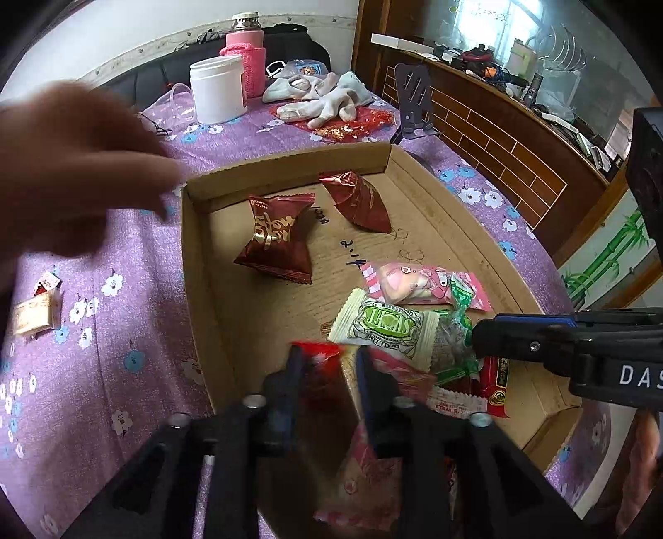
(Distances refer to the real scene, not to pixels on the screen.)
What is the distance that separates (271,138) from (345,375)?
0.292 metres

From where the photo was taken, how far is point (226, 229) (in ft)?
0.644

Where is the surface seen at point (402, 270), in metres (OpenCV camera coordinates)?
(0.049, -0.010, 0.160)

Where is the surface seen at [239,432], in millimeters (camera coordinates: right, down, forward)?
(-27, 44, 64)

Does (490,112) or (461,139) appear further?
(461,139)

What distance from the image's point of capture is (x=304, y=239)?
19.3 cm

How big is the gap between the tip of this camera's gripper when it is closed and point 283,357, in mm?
33

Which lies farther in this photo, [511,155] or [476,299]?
[511,155]

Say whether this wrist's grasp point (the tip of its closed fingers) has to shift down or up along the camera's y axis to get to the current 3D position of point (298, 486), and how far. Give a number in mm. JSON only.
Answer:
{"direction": "down", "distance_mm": 77}

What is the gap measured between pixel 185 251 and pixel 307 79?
370 mm

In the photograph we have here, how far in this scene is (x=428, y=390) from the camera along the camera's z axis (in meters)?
0.113

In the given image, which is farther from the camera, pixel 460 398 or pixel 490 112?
pixel 490 112

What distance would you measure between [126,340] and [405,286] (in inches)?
7.99

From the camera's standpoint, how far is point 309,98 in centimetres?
33.9

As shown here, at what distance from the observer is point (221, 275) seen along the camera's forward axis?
17.3cm

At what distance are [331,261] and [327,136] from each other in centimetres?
19.1

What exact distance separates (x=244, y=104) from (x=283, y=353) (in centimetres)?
38.3

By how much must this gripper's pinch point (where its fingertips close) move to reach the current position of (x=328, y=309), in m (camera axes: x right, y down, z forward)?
(0.001, -0.020, 0.036)

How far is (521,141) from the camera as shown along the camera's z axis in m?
0.514

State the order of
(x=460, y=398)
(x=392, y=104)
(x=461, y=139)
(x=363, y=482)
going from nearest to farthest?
(x=363, y=482) → (x=460, y=398) → (x=461, y=139) → (x=392, y=104)

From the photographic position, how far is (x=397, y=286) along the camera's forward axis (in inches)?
6.16

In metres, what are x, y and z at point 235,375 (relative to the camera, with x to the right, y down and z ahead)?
(-0.054, 0.053, 0.137)

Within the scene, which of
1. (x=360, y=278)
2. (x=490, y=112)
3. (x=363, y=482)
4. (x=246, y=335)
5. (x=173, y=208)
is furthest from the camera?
(x=490, y=112)

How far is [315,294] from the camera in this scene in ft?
0.561

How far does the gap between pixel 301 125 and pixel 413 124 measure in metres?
0.159

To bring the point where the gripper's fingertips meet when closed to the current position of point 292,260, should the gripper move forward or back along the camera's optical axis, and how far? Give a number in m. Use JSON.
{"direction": "forward", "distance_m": 0.038}

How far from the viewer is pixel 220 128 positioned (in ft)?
0.953
